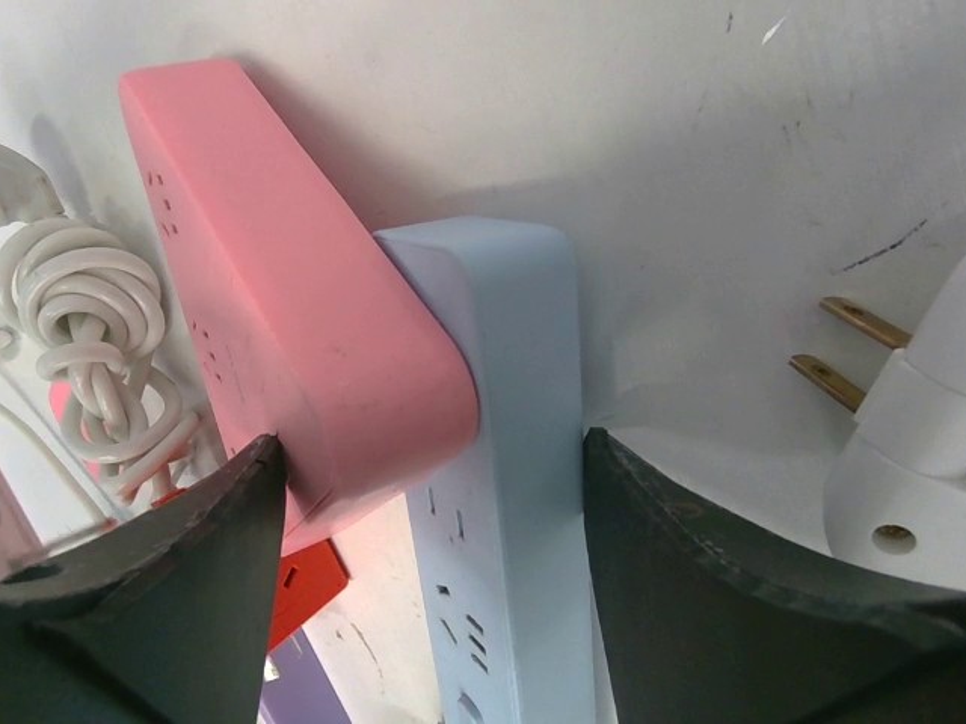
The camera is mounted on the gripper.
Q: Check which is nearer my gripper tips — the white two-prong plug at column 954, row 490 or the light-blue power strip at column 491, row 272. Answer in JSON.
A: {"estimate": "light-blue power strip"}
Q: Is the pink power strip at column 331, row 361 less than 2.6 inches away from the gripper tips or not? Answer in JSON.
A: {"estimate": true}
